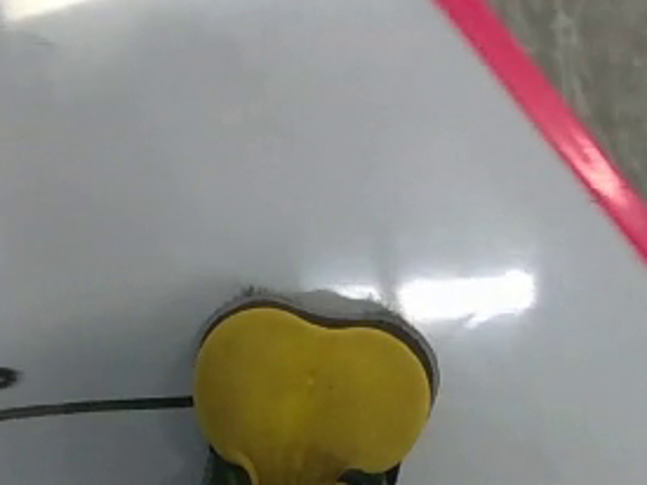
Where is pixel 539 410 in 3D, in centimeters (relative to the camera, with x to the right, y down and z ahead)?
(3.7, 2.9, 15.5)

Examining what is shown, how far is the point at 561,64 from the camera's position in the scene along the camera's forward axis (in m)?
0.47

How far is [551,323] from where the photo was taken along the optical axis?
0.15 m

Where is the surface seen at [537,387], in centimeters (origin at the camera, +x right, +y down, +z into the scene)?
(3.7, 2.5, 15.4)

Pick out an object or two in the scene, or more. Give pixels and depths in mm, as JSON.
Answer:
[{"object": "yellow heart-shaped eraser", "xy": [309, 389], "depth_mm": 130}]

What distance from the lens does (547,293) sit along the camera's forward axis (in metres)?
0.15

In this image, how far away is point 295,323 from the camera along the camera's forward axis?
13.1 centimetres

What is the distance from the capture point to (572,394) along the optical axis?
0.16m

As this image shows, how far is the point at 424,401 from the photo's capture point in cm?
13.1

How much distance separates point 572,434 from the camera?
15.7 centimetres

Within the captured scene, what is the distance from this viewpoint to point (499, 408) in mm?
153
